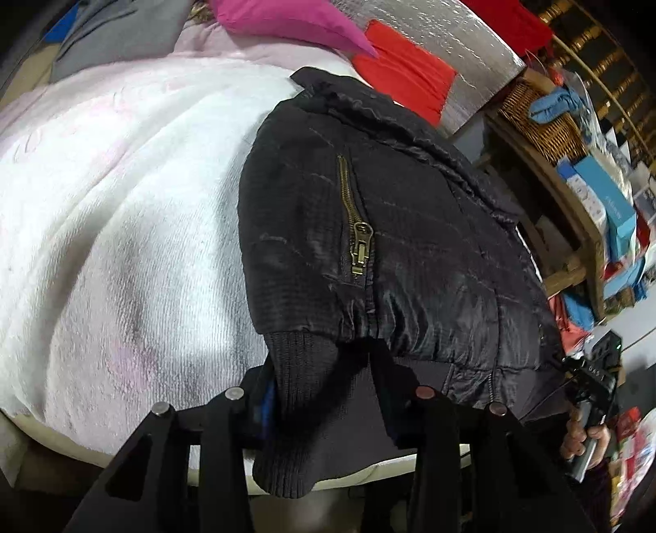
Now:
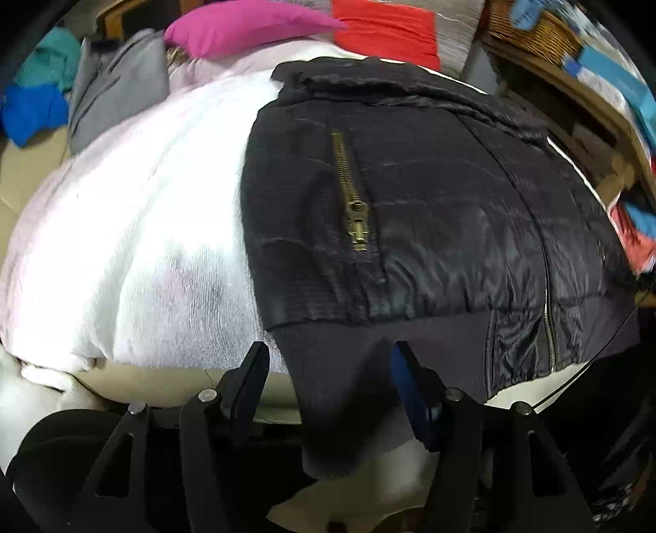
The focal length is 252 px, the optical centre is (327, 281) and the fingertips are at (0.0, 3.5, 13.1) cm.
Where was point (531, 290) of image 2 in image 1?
[485, 354]
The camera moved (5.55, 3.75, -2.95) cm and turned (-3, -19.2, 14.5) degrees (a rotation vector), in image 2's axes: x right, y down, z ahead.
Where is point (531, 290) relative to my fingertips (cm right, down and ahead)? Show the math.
Same point in image 1: (485, 354)
Lens distortion: too large to triangulate
Depth by eye ≈ 14.1 cm
Right of the camera ≈ 15.2 cm
Down from the camera ≈ 0.7 cm
Offset = (right, down, depth) − fingertips = (15.2, 0.7, 14.1) − (0.0, 3.5, 13.1) = (15.2, -2.8, 1.0) cm
Between the fingers? no
